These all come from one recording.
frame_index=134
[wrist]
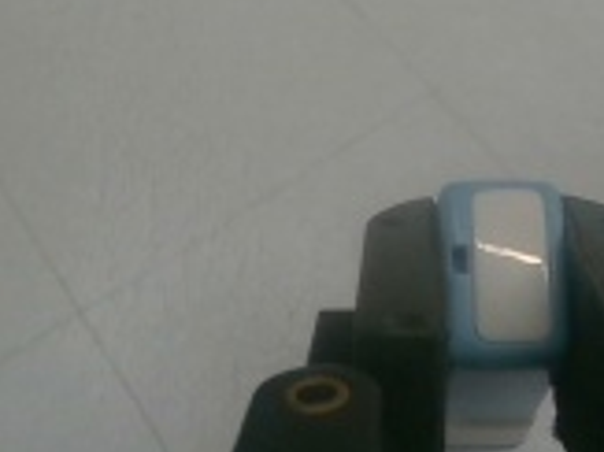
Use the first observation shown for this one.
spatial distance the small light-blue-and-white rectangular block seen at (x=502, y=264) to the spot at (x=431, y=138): 9.7cm
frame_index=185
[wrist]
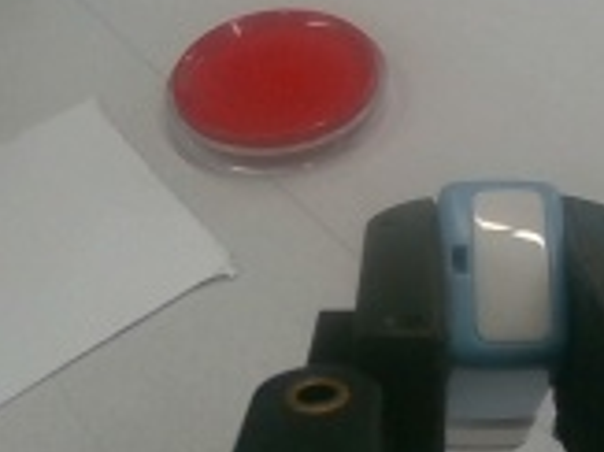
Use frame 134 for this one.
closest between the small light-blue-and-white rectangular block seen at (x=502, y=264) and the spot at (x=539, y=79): the small light-blue-and-white rectangular block seen at (x=502, y=264)
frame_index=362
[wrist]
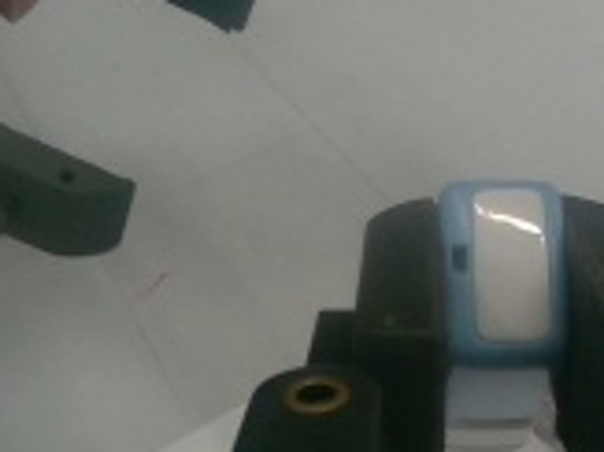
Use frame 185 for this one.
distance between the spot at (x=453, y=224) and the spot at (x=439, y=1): 26.9cm
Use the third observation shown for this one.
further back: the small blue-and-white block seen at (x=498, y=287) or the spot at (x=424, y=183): the spot at (x=424, y=183)
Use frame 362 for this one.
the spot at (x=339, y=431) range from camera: 6.6cm
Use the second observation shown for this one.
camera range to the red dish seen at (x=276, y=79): 30.1cm
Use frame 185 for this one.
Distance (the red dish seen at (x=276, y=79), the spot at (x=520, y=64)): 9.6cm
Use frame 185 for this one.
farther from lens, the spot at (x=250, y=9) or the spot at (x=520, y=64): the spot at (x=250, y=9)
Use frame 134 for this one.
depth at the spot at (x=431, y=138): 18.5cm
